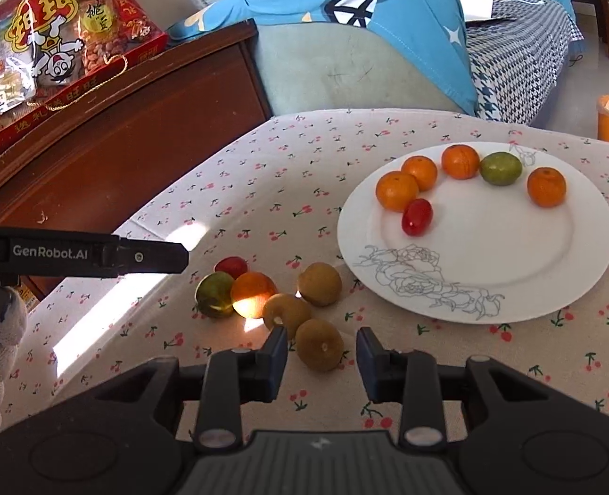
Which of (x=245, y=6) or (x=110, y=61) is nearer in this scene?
(x=245, y=6)

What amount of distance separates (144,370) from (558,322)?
0.644ft

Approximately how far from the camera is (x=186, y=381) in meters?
0.084

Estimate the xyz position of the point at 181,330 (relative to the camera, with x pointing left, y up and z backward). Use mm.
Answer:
(92, -61, -244)

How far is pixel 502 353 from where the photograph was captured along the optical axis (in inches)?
6.08

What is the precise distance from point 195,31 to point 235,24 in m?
0.166

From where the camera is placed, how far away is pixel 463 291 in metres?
0.183

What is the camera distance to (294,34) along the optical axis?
1.407 feet

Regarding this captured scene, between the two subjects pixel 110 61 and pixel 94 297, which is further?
pixel 110 61

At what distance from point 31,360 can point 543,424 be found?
39.8cm

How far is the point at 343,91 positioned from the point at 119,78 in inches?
11.64

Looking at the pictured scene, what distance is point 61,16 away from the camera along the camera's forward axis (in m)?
0.388

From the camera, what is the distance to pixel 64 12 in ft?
1.273

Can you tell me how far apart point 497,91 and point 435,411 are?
22.11 inches

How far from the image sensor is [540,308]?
151 mm

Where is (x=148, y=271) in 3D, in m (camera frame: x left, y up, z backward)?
(0.087, -0.013, -0.181)

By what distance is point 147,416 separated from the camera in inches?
2.31

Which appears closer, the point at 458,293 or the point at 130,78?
the point at 458,293

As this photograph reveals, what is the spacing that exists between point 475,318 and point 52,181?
0.448m

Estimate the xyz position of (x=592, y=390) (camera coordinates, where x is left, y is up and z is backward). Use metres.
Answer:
(-0.141, -0.070, -0.118)

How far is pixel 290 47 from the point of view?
450 millimetres

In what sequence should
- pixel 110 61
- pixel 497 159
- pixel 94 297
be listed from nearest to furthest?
1. pixel 497 159
2. pixel 94 297
3. pixel 110 61

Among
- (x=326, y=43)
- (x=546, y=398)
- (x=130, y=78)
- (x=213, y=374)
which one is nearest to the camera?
(x=546, y=398)
